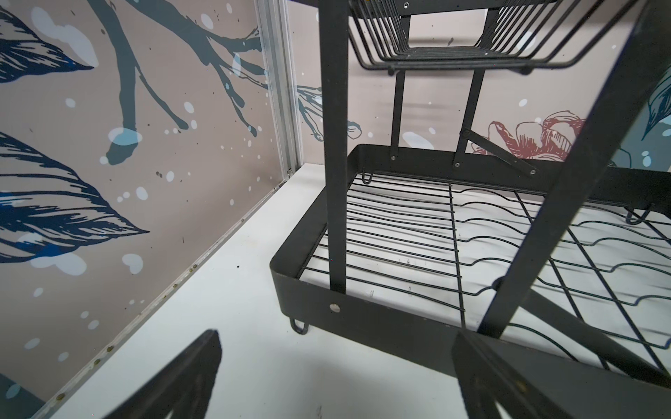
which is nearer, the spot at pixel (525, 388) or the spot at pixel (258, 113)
The spot at pixel (525, 388) is nearer the lens.
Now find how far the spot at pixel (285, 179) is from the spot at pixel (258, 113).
Estimated: 156mm.
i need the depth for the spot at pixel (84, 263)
234mm from the camera.
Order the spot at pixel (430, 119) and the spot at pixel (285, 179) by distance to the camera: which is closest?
The nearer one is the spot at pixel (430, 119).
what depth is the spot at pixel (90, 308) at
Somewhere near 243mm.
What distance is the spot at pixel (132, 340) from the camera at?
About 215mm.
